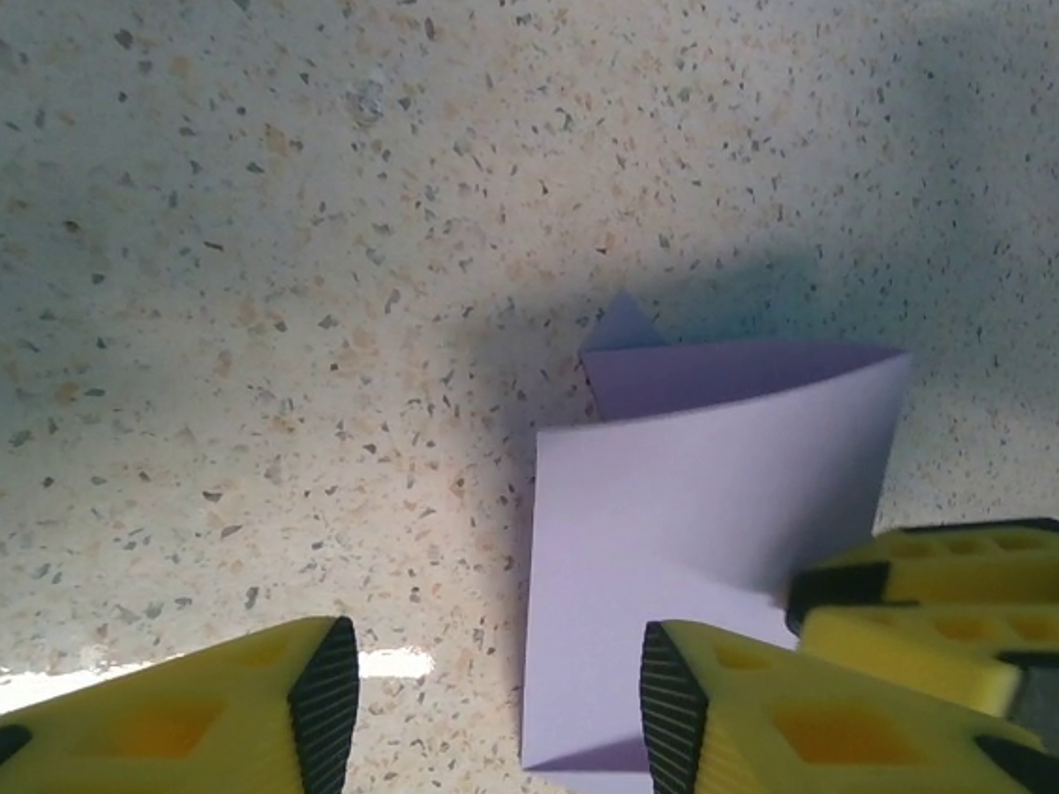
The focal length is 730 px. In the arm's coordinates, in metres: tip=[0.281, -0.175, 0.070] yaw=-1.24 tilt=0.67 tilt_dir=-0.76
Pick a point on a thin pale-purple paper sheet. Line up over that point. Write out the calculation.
Thin pale-purple paper sheet: at (733, 466)
Where the gripper would land: (321, 515)
Offset right in the picture ≈ 0.080 m
Offset up in the picture ≈ 0.004 m
Picture right, in the arm's axes = (cos(yaw), sin(yaw)) = (cos(-1.24), sin(-1.24)) = (0.325, -0.946)
Picture up, in the arm's axes = (-sin(yaw), cos(yaw)) = (0.946, 0.325)
Move = offset right · picture right + offset up · picture up = 0.080 · (0.325, -0.946) + 0.004 · (0.946, 0.325) = (0.030, -0.074) m
New position = tip + move = (0.281, -0.175) + (0.030, -0.074) = (0.311, -0.249) m
Distance to move = √(0.030² + (-0.074)²) = 0.080 m
Lined up already (within 0.02 m)? 0.080 ≥ 0.02, so no
